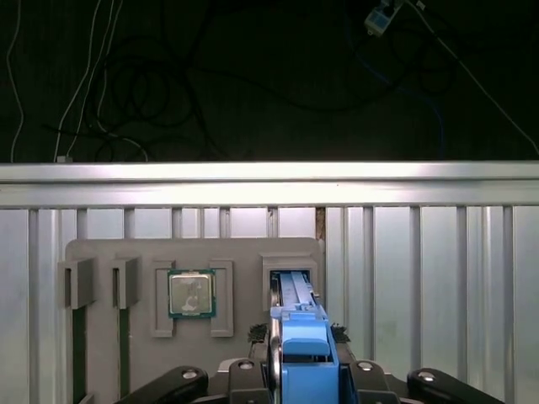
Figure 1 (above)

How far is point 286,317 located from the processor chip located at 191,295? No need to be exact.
132 millimeters.
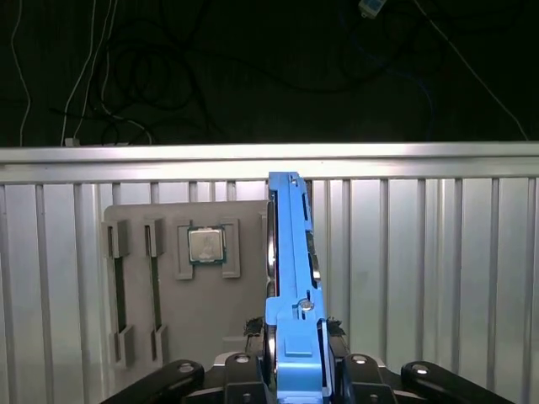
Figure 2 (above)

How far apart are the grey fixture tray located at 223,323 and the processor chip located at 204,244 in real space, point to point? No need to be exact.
88 millimeters.
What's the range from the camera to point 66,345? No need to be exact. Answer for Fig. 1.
274 millimeters.
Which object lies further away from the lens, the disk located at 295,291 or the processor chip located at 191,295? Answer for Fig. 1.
The processor chip.
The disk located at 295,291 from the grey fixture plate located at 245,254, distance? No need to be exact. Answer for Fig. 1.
89 millimeters.
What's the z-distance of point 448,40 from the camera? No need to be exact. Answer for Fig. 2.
1147 millimeters.
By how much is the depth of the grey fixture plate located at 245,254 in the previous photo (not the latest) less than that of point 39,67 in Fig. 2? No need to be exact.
901 millimeters.
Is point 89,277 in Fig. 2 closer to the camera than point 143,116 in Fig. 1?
Yes.
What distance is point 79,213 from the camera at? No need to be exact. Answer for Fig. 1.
276 millimeters.
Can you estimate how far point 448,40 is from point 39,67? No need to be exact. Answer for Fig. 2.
1439 millimeters.
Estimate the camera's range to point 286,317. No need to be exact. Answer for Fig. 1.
145 millimeters.
